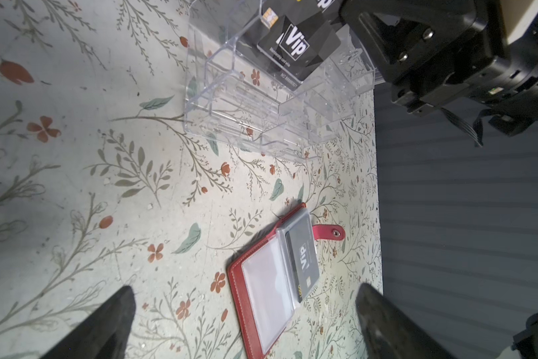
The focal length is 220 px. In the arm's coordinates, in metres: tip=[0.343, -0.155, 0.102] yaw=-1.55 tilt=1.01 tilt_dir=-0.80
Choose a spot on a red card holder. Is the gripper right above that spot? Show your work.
Red card holder: pixel (322, 231)
Spot straight below the gripper: (148, 262)
Offset right in the image ≈ 0.245 m
Offset up in the image ≈ -0.001 m
Image right, in the arm's axes = (cos(yaw), sin(yaw)) = (cos(-1.55), sin(-1.55)) = (0.021, -1.000)
Image up, in the arm's axes = (-sin(yaw), cos(yaw)) = (1.000, 0.021)
Move = offset right × image right + offset up × image up = 0.245 × (0.021, -1.000) + (-0.001) × (1.000, 0.021) = (0.004, -0.245) m
Target = tip + move = (0.343, -0.155) + (0.004, -0.245) = (0.347, -0.400) m
Length of the move = √(0.004² + (-0.245)²) = 0.245 m
Lined up (within 0.02 m)? 0.245 ≥ 0.02, so no
